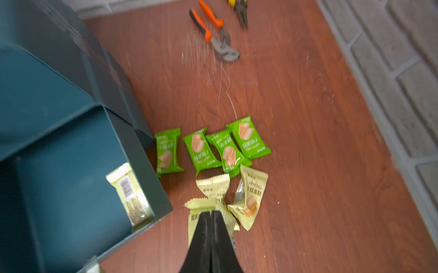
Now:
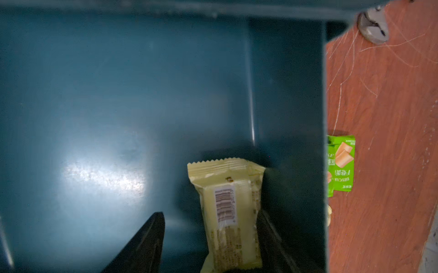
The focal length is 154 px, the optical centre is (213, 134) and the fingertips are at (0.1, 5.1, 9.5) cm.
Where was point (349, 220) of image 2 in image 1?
[290, 174]
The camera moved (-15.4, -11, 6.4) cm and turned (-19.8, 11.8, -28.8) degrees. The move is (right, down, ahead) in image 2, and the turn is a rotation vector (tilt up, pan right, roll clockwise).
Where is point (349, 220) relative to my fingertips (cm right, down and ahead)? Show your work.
Same point in image 1: (290, 174)
Lens distortion: small
Without the rotation = (290, 174) rotated by (19.8, -11.8, 28.8) degrees = (239, 142)
Disparity in x = 239 - 349 = -110 px
Pixels from centre = 239 - 213 = 26 px
Depth = (focal length × move right - pixels from centre × move ahead) / disparity = (154 × (-15.4) - 26 × 6.4) / (-110) = (-2371.6 - 166.4) / (-110) = -2538 / (-110) = 23.1 cm
Right of the camera ≈ 20.6 cm
Down from the camera ≈ 12.1 cm
Offset = (right, down, depth) - fingertips = (20.6, 12.1, 23.1) - (0.1, 5.1, 9.5) = (20.5, 7.0, 13.6) cm
Would closing now pinch that exact spot? no
